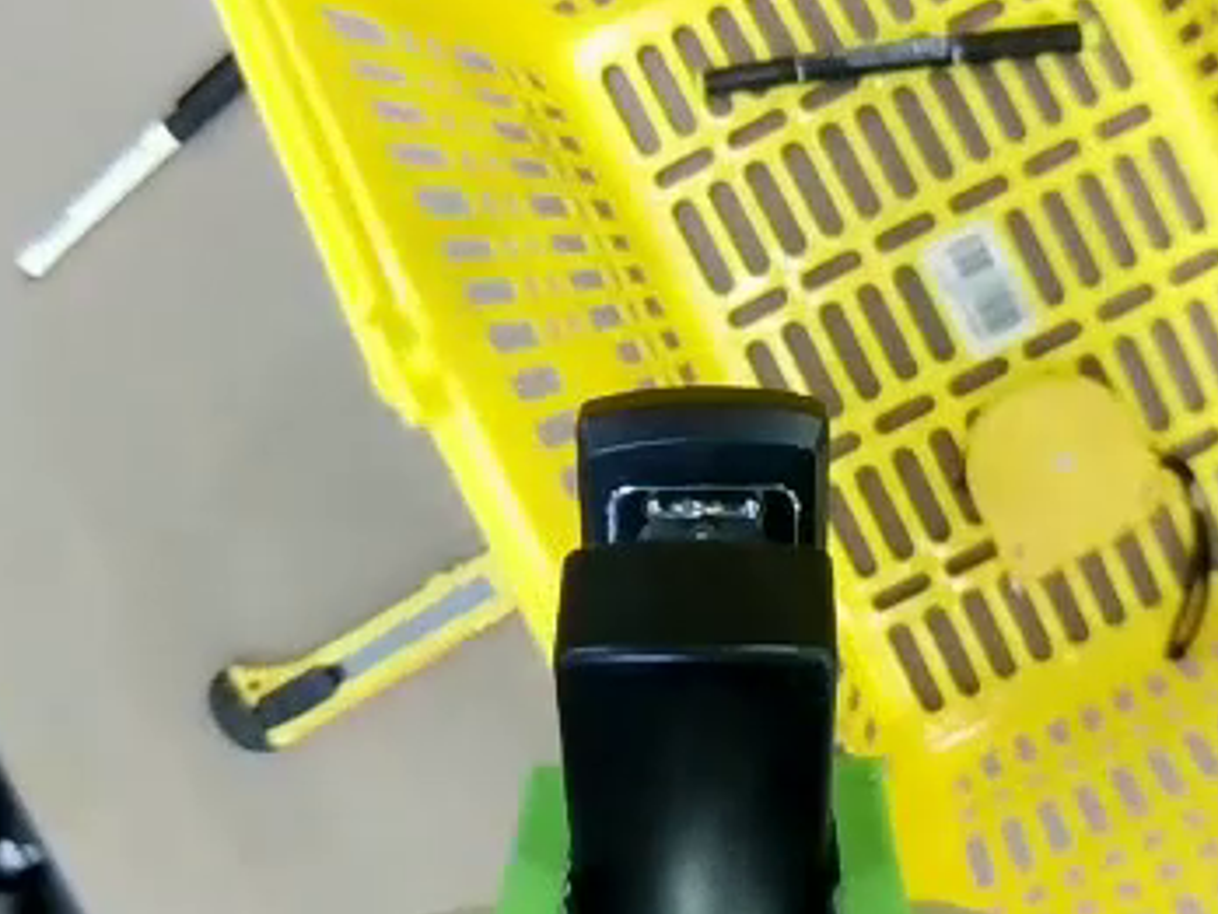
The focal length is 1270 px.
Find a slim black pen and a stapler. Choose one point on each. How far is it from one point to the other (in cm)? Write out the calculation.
Slim black pen: at (901, 61), depth: about 39.6 cm
Stapler: at (698, 698), depth: about 11.2 cm
Gap in the image plane: about 16.2 cm
Depth gap = 39.6 - 11.2 = 28.4 cm
Straight-line distance = sqrt(gap in the image plane^2 + depth gap^2) = sqrt(16.2^2 + 28.4^2) = 32.7 cm
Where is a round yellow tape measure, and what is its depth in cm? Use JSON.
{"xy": [1065, 474], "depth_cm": 39.1}
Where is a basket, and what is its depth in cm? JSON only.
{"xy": [488, 225], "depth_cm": 30.1}
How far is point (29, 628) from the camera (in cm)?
48.1
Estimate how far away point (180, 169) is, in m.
0.450
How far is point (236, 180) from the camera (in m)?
0.447
